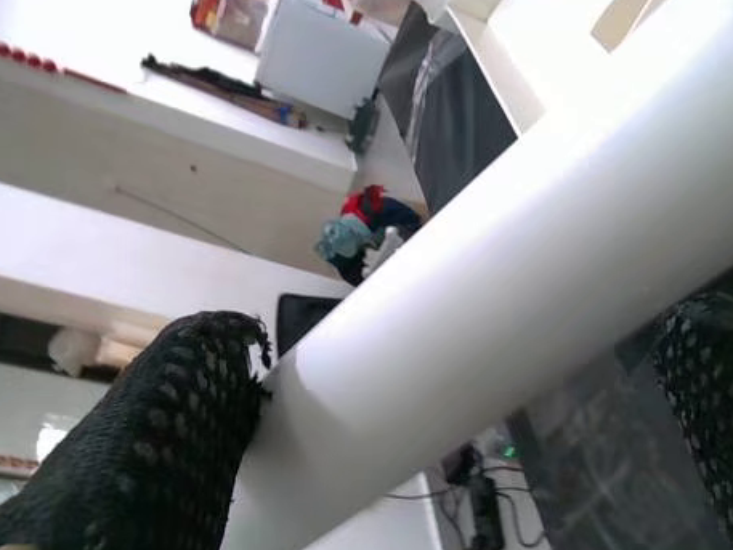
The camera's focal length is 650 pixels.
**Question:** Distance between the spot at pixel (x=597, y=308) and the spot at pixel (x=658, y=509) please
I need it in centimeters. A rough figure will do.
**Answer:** 15 cm

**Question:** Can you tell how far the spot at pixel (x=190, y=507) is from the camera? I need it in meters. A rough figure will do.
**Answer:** 0.07 m

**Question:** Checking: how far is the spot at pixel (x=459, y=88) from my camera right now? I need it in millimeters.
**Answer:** 500 mm

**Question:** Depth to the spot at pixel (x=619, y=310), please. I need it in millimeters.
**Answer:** 71 mm

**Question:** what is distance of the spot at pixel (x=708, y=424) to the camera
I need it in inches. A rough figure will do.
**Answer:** 3 in

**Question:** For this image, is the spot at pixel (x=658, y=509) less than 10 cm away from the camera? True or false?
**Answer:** False

